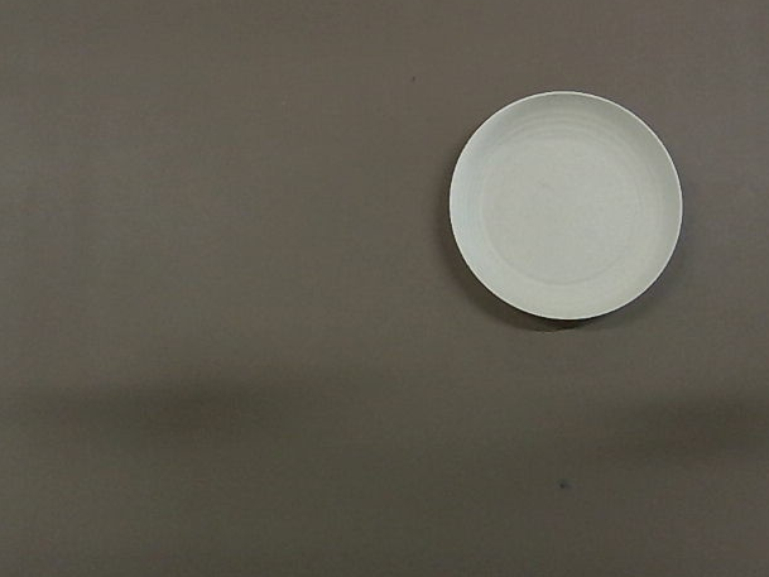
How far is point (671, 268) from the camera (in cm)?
85.5
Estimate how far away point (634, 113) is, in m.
0.866
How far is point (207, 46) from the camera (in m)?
0.883
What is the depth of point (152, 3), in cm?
89.0
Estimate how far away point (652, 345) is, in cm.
84.8
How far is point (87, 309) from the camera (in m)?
0.853
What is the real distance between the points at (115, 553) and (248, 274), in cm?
29.4
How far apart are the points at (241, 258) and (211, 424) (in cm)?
16.5
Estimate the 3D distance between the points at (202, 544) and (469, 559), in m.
0.255
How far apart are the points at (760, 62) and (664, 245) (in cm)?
22.2
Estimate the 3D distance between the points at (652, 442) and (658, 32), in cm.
41.4
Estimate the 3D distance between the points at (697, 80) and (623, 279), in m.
0.222
